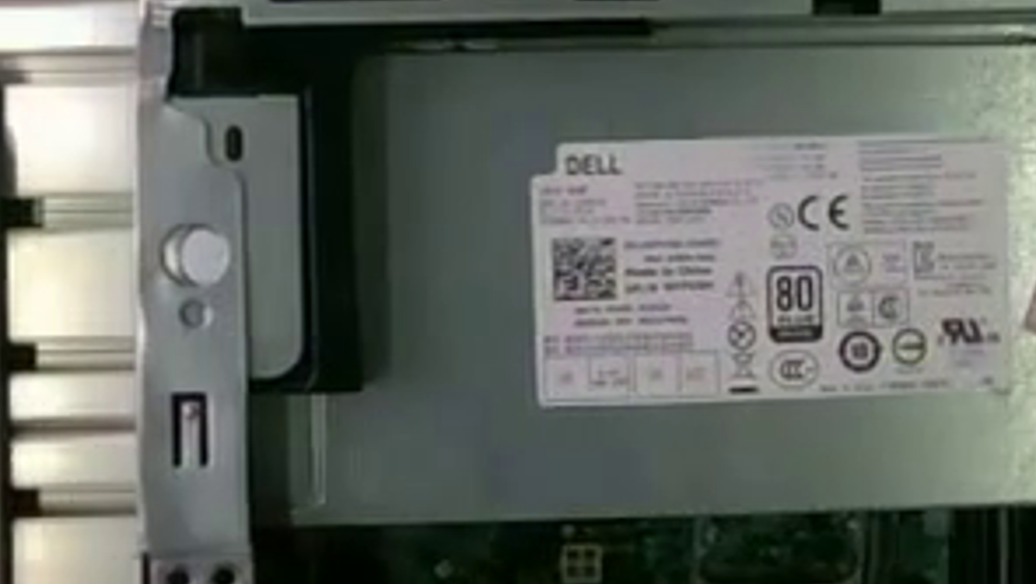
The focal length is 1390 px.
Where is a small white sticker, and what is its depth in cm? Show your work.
Location: (712, 271)
Endpoints: (537, 274), (1006, 265)
Size in pixels = √((1006 − 537)² + (274 − 265)²) = 469 px
Physical size ≈ 7.7 cm
Distance from the camera = focal length × physical size ÷ size in pixels = 1390 × 7.7 ÷ 469 = 22.8 cm
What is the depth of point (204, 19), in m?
0.214
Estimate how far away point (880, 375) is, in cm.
22.6
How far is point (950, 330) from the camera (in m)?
0.226
